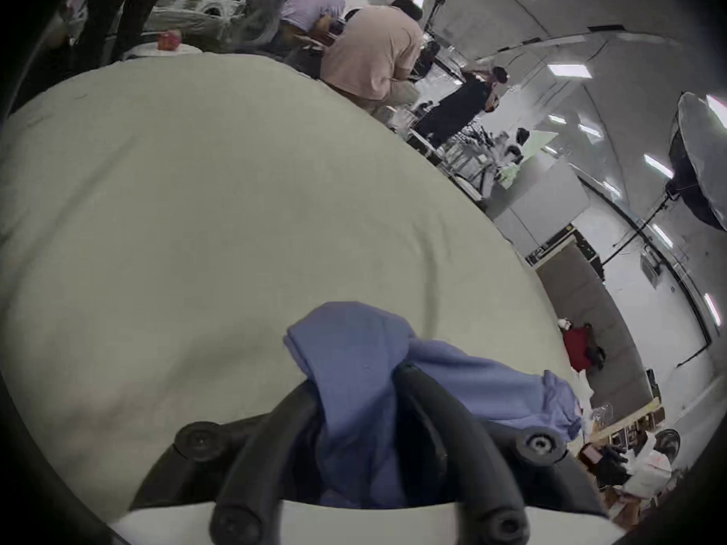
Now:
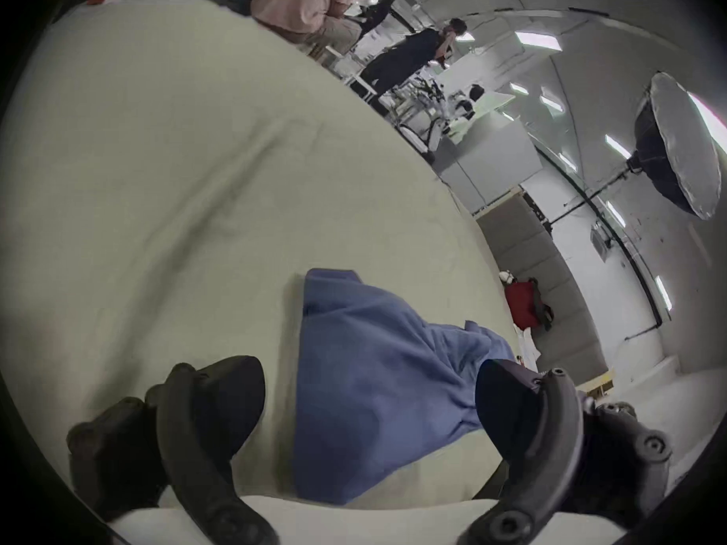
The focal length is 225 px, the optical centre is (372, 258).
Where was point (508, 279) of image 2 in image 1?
[566, 326]
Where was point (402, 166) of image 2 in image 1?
[483, 240]
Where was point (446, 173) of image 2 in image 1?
[501, 220]
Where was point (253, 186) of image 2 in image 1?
[439, 300]
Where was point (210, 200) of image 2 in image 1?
[429, 315]
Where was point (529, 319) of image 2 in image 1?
[584, 362]
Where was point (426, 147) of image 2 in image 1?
[480, 195]
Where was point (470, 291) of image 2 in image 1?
[539, 344]
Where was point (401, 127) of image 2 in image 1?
[455, 177]
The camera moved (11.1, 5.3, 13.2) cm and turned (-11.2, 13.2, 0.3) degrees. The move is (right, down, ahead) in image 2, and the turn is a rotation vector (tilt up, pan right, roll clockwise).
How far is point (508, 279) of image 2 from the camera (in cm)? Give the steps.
Match in image 1: (566, 326)
Lens distortion: too large to triangulate
Depth ≈ 95.9 cm
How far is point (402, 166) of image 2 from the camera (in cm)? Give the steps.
Match in image 1: (483, 240)
Lens distortion: too large to triangulate
Depth ≈ 55.2 cm
